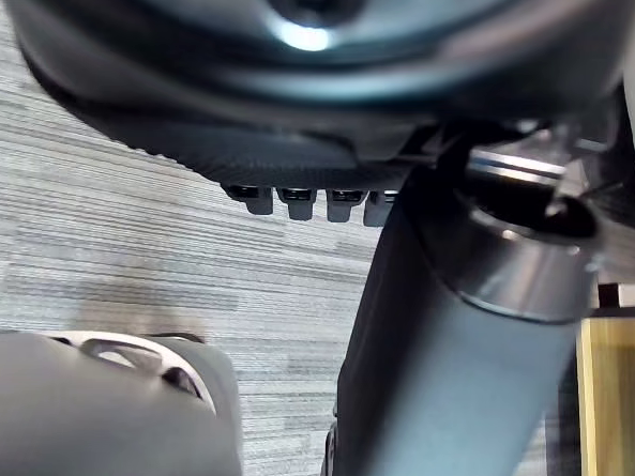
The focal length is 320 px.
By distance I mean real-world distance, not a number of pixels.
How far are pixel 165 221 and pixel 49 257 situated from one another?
153mm

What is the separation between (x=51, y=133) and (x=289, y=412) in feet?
1.822

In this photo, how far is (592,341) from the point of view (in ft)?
2.157

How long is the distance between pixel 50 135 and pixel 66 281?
0.210m

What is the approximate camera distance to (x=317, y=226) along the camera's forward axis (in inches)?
23.22

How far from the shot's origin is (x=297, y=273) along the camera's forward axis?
0.563m

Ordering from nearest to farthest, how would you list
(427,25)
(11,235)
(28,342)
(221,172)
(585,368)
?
(427,25)
(221,172)
(28,342)
(11,235)
(585,368)

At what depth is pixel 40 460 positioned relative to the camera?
67mm

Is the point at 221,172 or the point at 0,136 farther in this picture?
the point at 0,136

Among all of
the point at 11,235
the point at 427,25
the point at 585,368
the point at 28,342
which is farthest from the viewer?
the point at 585,368

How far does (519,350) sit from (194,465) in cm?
11.6

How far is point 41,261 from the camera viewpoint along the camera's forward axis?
0.444 metres

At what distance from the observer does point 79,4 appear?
0.036 meters

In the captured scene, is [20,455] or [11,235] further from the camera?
[11,235]

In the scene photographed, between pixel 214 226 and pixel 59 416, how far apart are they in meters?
0.462

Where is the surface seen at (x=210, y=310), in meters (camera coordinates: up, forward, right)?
(-0.116, 0.505, -0.171)

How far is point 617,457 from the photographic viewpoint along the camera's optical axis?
1.953 feet

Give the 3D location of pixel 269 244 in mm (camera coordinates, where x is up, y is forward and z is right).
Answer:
(-11, 553, -84)

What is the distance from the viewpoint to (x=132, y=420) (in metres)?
0.097

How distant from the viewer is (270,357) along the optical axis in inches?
20.63

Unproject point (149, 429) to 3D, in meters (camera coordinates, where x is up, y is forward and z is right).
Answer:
(-0.062, 0.100, -0.054)

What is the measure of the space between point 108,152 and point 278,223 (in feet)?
0.893

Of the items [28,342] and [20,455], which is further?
[28,342]
